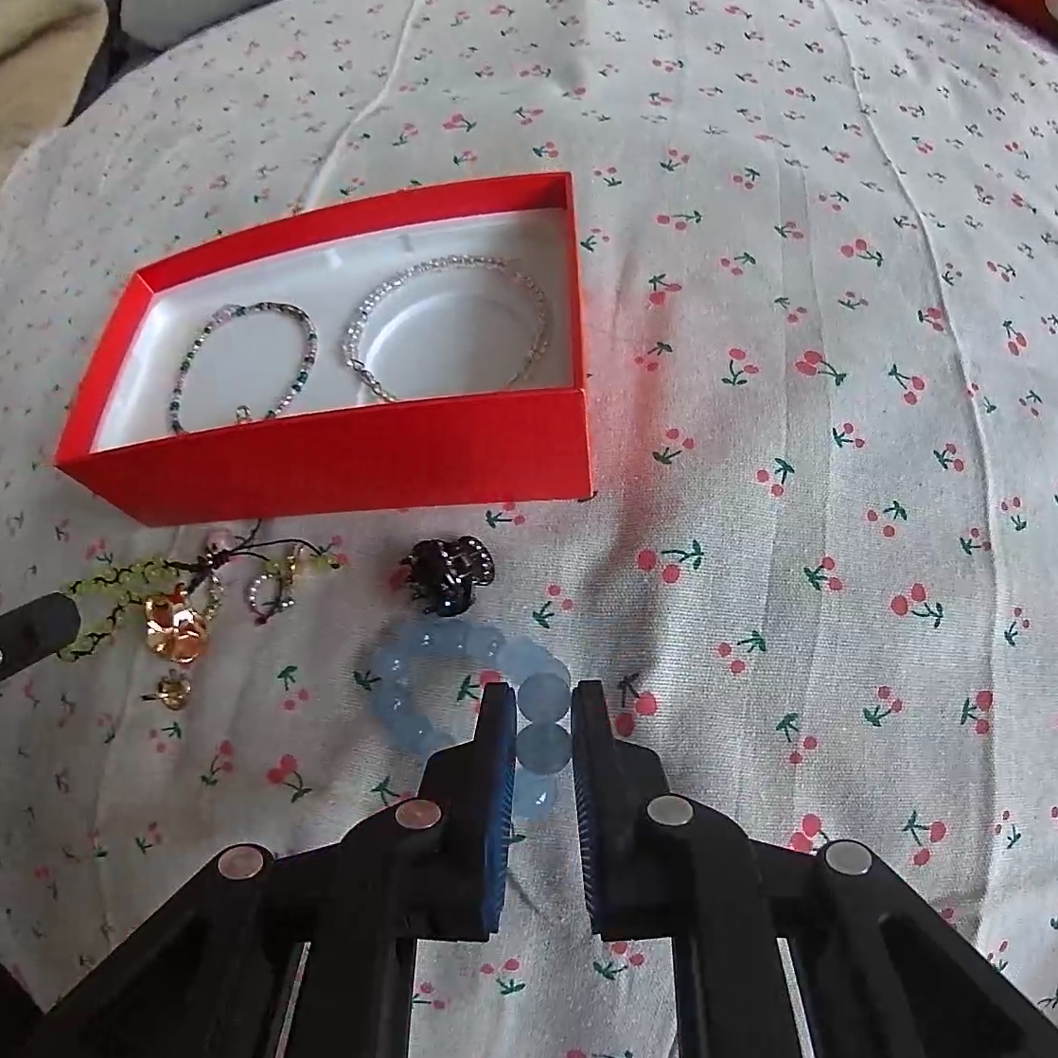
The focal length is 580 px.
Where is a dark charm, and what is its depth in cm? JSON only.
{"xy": [445, 568], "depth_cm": 16.5}
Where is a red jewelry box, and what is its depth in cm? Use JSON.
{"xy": [518, 444], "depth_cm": 15.1}
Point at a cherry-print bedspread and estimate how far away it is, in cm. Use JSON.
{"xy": [939, 559], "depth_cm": 15.5}
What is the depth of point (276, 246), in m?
0.18
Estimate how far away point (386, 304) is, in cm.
17.6
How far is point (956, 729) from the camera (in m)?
0.14
